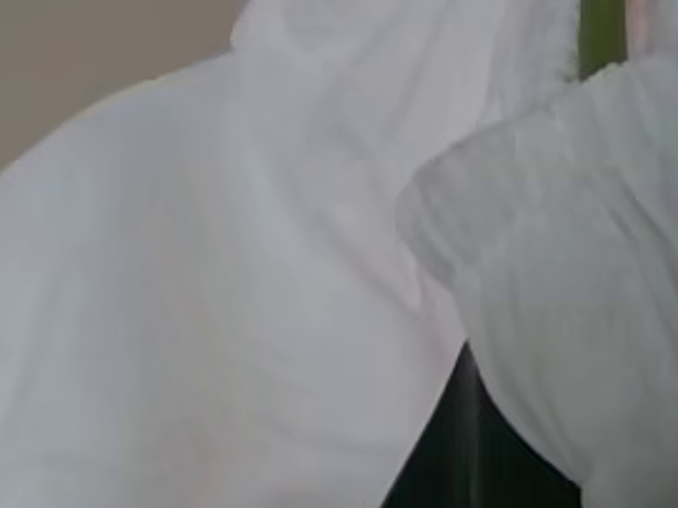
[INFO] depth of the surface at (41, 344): 20.9 cm
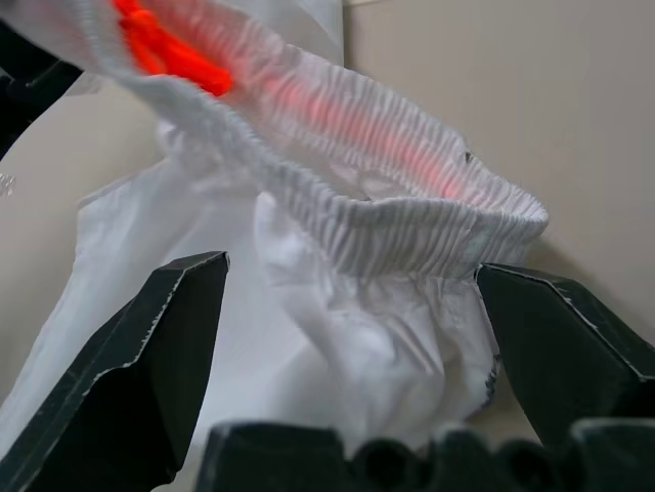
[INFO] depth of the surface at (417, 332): 9.9 cm
